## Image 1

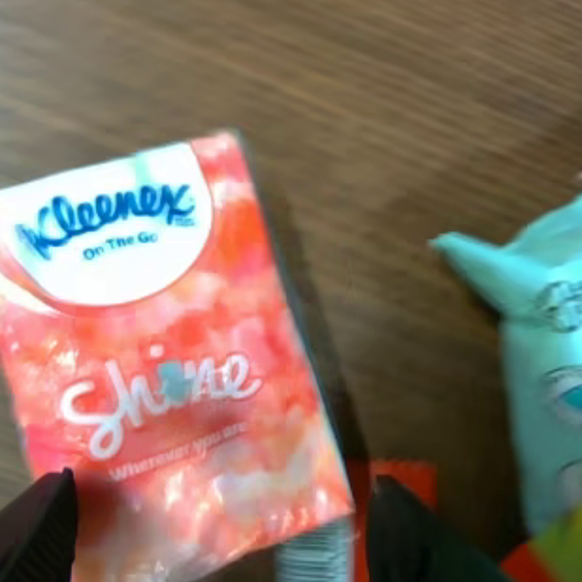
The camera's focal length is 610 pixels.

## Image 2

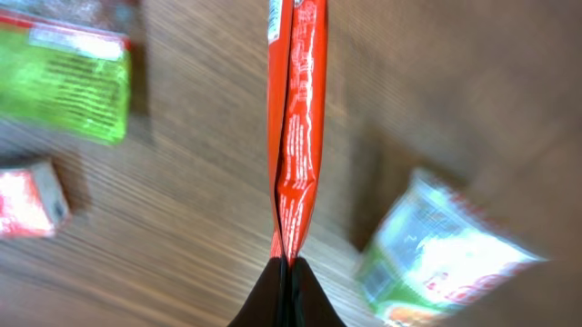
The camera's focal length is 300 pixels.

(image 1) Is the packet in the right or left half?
left
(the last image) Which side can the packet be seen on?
right
